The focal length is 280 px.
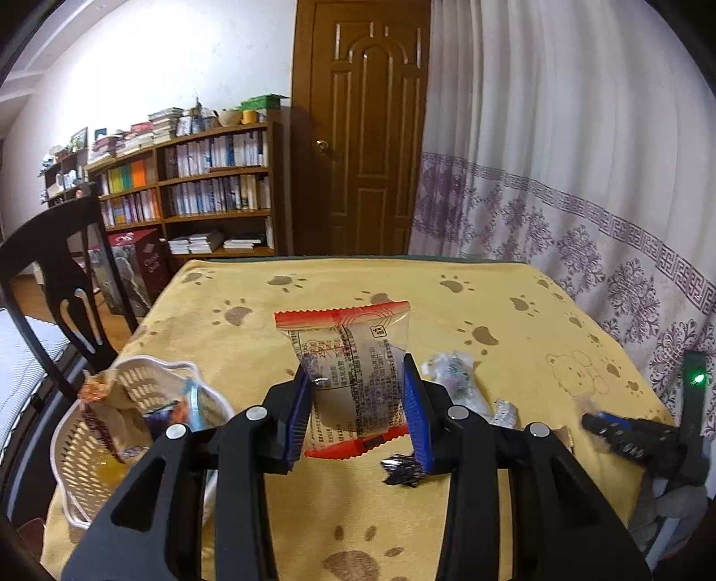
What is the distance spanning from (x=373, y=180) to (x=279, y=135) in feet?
2.140

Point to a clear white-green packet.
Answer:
[452,371]

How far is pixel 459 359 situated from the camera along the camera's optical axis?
295 millimetres

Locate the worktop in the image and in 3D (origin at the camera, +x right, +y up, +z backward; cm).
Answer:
(515, 313), at (27.4, -3.6, -41.7)

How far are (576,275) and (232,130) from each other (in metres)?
1.685

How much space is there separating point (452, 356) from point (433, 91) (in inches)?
56.20

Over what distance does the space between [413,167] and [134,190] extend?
6.325 feet

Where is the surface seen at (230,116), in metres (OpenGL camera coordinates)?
(-0.702, 0.987, -1.197)

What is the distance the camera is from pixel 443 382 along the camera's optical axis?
26.4 cm

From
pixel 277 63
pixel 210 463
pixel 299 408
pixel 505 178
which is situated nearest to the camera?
pixel 210 463

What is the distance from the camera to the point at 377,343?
0.109 m

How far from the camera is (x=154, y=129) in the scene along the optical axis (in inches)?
45.02

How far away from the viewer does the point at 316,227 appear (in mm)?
1780

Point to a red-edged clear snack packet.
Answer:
(354,371)

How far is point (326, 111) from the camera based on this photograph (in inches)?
54.93

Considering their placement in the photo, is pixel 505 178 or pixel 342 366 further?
pixel 505 178

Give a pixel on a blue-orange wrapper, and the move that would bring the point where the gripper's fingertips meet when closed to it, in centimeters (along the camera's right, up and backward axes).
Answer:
[188,402], offset (-12.8, -5.0, -4.2)

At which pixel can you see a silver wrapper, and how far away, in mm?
(506,414), 238 mm

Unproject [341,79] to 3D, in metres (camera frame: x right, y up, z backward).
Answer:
(-0.083, 1.281, -1.292)

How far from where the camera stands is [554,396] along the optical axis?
26.6 cm

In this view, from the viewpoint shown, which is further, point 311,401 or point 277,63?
point 277,63

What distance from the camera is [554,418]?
0.238 m
